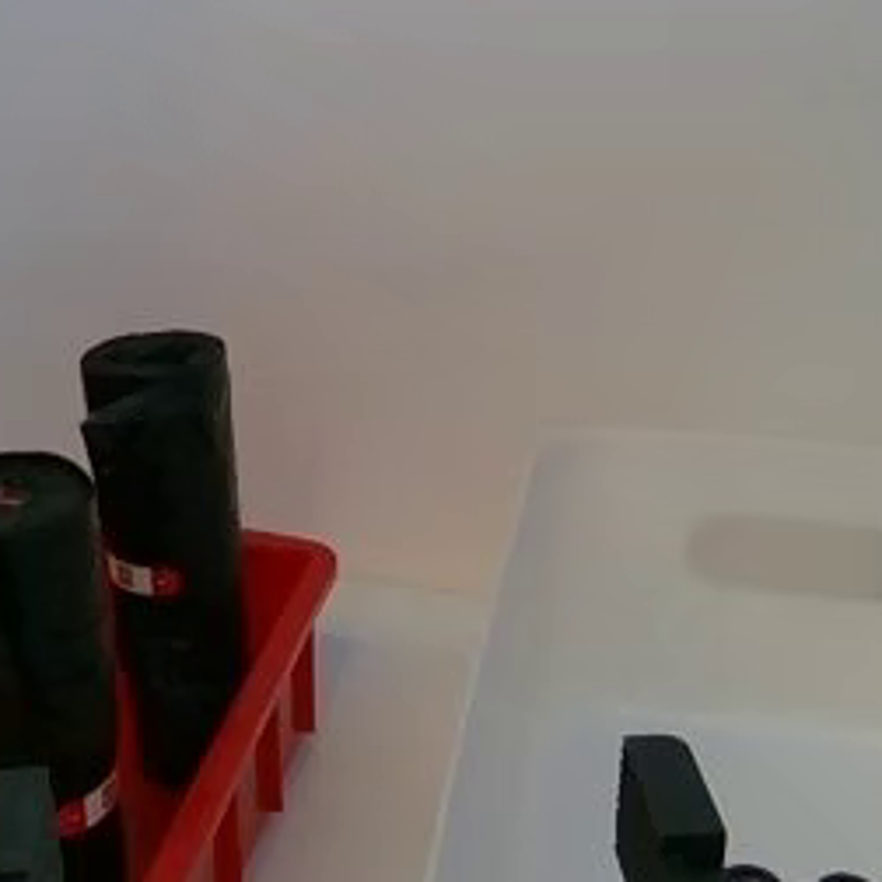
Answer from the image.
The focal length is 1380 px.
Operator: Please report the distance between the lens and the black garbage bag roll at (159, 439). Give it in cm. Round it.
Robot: 43 centimeters
